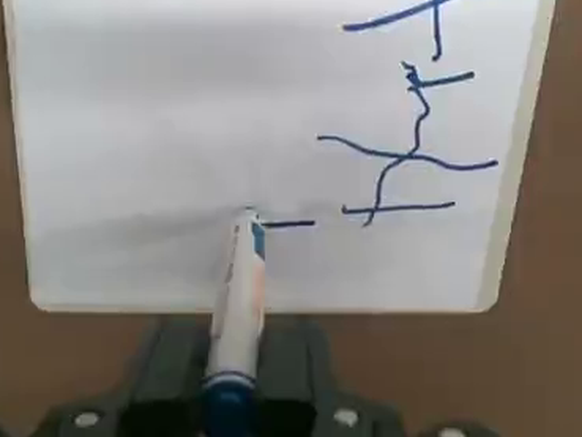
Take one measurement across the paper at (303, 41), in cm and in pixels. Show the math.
True size ≈ 21.9 cm
Endpoints: (10, 41), (544, 41)
Apparent size = 544 - 10 = 534 px
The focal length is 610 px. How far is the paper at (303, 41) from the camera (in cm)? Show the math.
Depth = focal length × true size / apparent size = 610 × 21.9 / 534 = 25.0 cm
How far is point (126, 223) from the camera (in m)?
0.270
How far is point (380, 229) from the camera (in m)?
0.280
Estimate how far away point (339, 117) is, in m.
0.261
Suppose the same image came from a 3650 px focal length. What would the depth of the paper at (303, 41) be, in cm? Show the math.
Depth = focal length × true size / apparent size = 3650 × 21.9 / 534 = 149.7 cm
